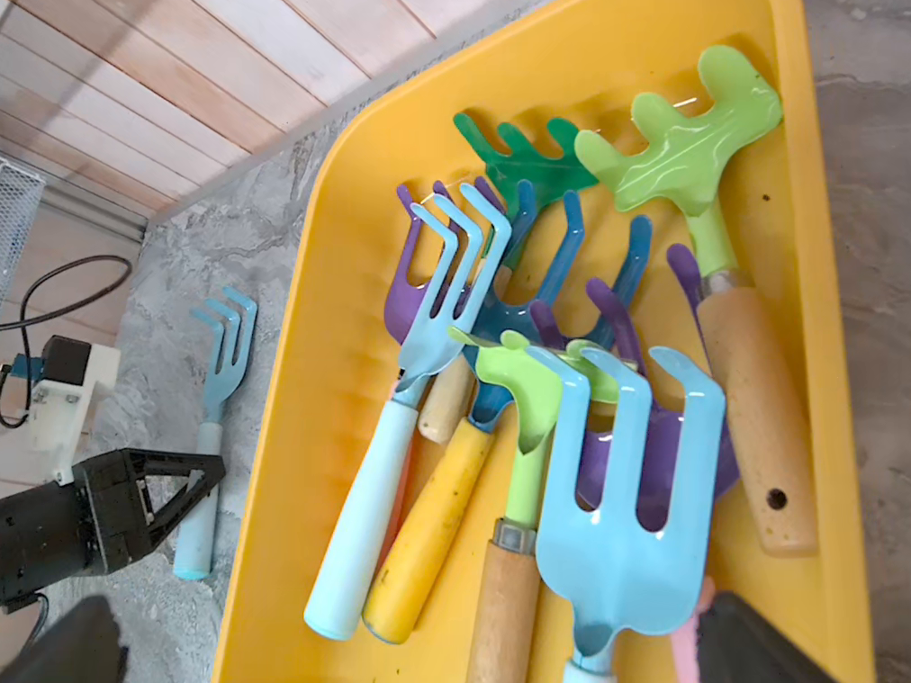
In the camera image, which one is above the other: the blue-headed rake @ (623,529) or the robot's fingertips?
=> The blue-headed rake @ (623,529) appears above the robot's fingertips in the camera image.
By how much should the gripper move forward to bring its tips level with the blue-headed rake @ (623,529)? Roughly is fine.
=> About 9 centimetres.
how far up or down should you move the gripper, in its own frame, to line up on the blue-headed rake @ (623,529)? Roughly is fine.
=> Go 8 centimetres down.
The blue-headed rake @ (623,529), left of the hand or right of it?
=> That's right.
